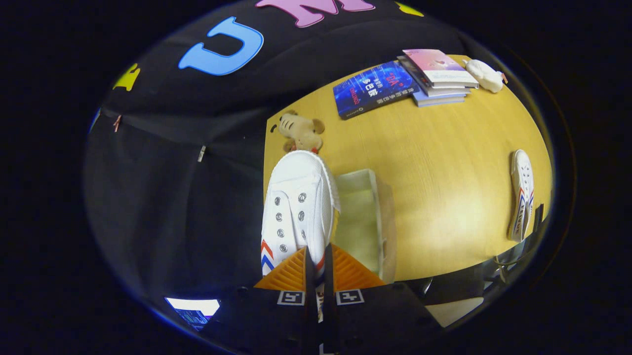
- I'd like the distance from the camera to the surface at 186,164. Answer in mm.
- 681 mm
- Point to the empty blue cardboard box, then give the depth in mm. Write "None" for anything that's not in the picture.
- None
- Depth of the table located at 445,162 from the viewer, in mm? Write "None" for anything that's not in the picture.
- 298 mm
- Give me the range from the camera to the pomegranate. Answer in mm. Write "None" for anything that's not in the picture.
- None
